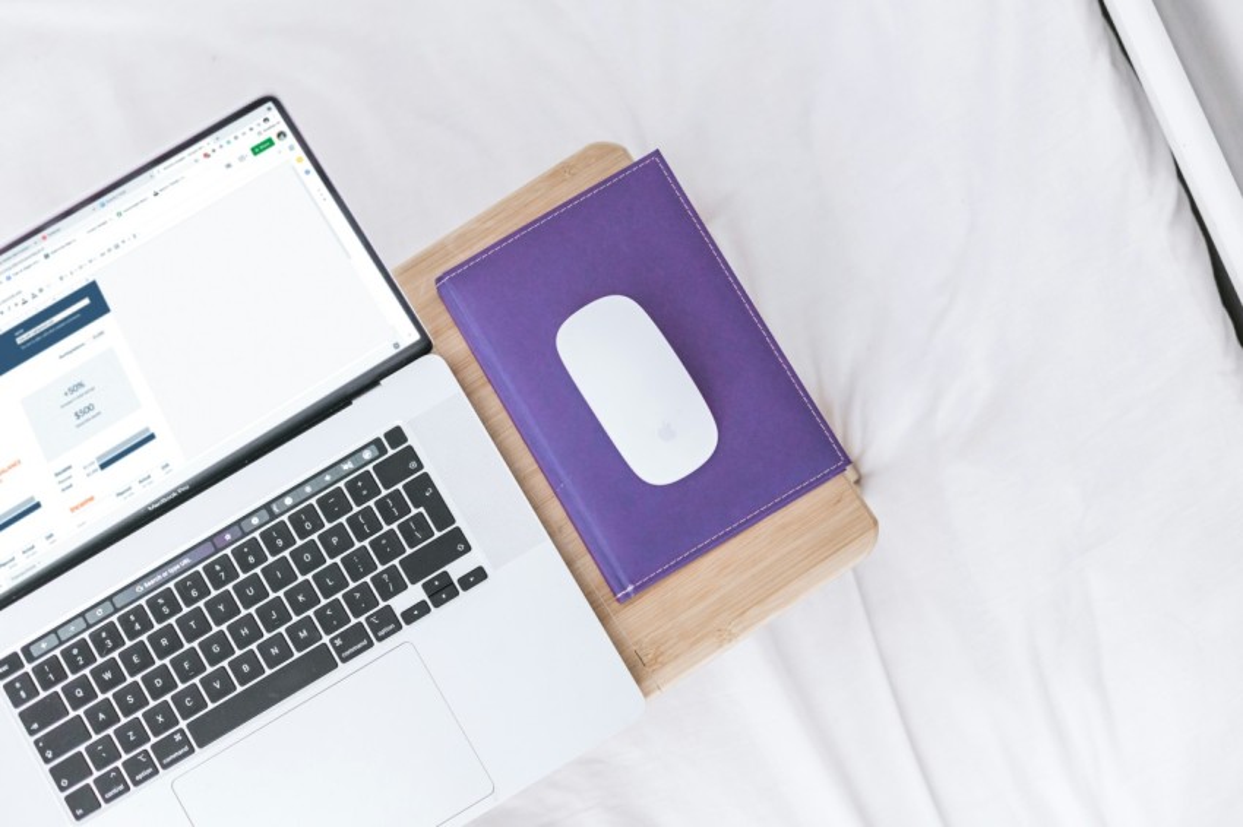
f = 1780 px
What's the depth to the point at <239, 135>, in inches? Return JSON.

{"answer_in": 40.1}

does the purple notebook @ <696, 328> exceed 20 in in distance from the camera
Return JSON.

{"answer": true}

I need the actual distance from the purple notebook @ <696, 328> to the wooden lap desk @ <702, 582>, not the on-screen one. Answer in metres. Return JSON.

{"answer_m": 0.149}

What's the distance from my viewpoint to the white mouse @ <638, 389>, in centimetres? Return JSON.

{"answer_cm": 100.5}

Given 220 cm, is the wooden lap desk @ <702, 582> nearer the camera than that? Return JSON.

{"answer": true}

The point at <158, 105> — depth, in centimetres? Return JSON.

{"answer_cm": 128.5}

